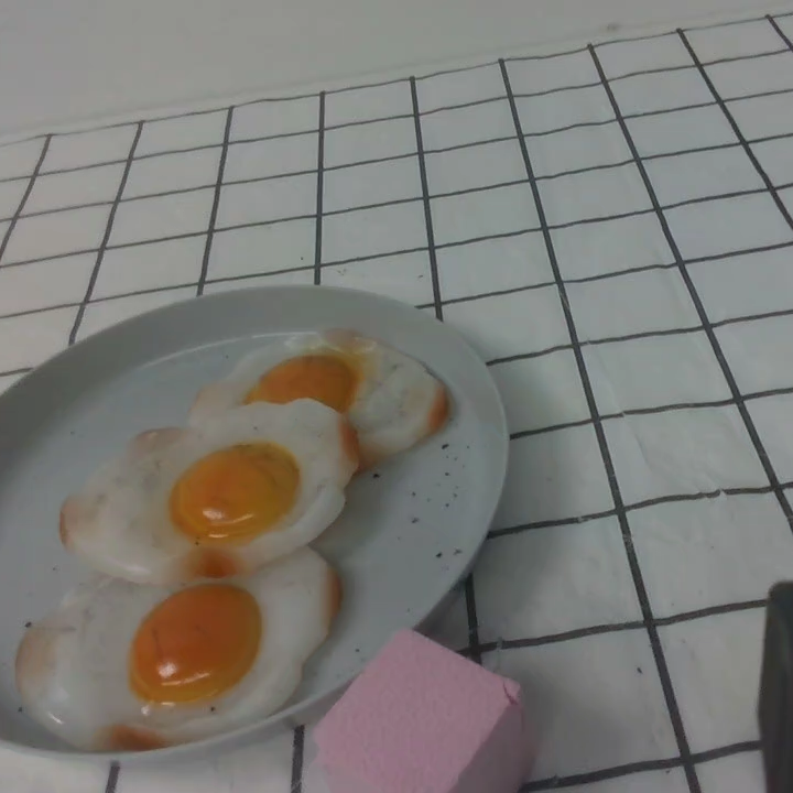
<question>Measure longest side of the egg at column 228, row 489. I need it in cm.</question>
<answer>8.8</answer>
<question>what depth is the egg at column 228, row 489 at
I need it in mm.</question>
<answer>299</answer>
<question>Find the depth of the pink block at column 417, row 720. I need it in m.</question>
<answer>0.220</answer>
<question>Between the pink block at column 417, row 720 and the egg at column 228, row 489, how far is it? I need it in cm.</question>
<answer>11.1</answer>
